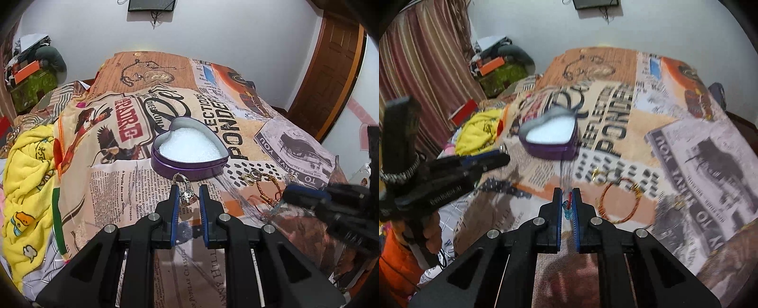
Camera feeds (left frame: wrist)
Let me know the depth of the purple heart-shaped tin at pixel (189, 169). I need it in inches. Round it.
7 in.
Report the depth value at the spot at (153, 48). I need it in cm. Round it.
109 cm.
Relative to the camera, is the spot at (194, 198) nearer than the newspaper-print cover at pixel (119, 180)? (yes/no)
Yes.
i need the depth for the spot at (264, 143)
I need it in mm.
289 mm.
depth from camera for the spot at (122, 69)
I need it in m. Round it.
0.47 m.
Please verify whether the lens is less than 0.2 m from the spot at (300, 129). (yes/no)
No.
